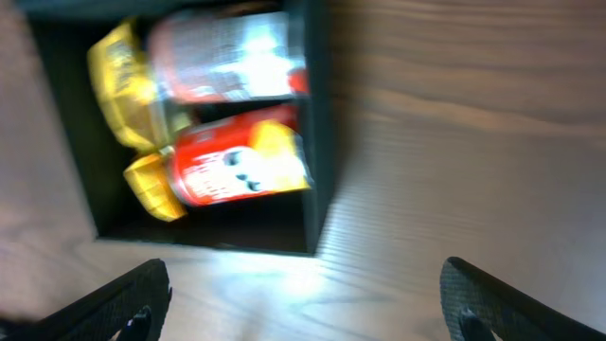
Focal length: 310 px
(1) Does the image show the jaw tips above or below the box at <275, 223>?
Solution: Below
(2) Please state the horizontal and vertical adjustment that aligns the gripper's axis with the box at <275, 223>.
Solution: 2.3 centimeters left, 8.6 centimeters down
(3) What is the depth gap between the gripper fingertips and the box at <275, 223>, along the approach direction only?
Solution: 15.7 centimeters
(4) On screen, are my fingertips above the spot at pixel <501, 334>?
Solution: Yep
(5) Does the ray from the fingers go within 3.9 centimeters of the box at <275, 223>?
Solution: Nope
